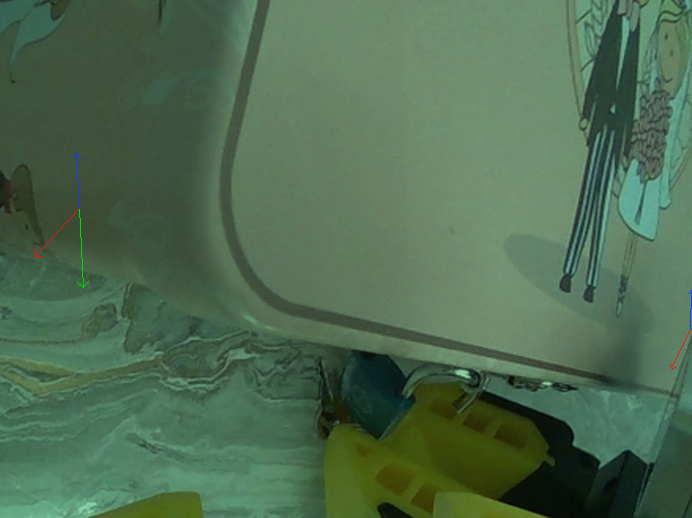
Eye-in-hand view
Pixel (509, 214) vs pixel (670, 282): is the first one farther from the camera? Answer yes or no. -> no
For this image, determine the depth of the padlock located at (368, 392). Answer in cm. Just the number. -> 19.5
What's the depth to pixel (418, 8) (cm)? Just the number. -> 8.5
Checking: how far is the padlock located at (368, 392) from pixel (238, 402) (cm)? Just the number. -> 4.2
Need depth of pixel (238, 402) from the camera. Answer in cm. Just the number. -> 17.9
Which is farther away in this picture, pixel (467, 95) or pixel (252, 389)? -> pixel (252, 389)
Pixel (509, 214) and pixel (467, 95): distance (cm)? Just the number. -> 2.3
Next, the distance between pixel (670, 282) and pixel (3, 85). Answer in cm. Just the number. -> 17.5
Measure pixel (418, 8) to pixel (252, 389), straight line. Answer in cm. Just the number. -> 12.8
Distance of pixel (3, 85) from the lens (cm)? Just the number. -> 10.5
